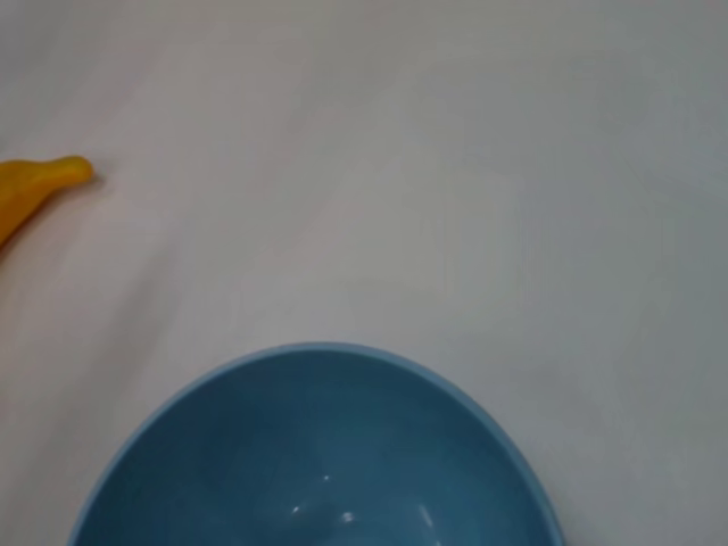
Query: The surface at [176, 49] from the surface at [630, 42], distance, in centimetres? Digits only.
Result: 24.9
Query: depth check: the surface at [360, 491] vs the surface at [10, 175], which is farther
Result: surface at [10, 175]
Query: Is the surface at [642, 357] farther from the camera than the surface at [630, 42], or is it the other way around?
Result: surface at [630, 42]
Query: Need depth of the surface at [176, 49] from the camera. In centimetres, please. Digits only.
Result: 40.5
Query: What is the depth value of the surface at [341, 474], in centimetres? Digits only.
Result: 24.5
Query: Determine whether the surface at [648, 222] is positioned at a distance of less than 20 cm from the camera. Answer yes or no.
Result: no
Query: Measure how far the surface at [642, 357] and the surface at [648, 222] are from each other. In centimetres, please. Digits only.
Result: 5.9
